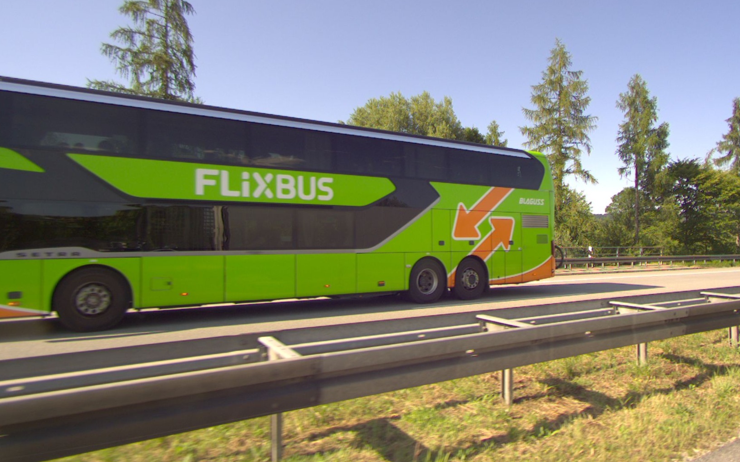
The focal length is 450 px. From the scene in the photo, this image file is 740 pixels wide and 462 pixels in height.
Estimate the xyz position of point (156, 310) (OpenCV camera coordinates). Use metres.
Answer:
(-4.31, 1.55, 9.35)

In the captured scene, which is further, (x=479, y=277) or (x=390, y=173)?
(x=479, y=277)

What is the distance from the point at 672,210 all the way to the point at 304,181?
2998cm

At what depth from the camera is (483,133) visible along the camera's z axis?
49703mm

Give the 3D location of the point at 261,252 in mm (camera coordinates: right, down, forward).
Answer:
(-2118, 394, 8909)

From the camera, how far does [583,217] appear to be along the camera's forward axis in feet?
44.4

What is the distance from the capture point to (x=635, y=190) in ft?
110

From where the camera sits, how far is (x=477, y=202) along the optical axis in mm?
11358

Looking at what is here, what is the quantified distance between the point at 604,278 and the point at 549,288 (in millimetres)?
4162

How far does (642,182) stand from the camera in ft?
106

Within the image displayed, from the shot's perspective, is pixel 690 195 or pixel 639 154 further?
pixel 690 195

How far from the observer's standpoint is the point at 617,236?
3014cm

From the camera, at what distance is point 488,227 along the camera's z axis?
11686 mm

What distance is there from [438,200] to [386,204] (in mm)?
1377

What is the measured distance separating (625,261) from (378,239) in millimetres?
21642

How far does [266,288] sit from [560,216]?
29.0ft

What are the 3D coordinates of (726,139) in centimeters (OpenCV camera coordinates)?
(3231, -798, 3874)

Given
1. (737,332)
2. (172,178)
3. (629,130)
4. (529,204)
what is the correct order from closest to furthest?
(737,332), (172,178), (529,204), (629,130)

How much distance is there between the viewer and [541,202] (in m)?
12.6

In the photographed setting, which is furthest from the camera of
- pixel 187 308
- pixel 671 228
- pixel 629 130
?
pixel 629 130

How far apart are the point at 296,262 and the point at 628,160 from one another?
3213 centimetres

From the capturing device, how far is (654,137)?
101 ft

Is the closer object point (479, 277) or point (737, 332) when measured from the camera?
point (737, 332)
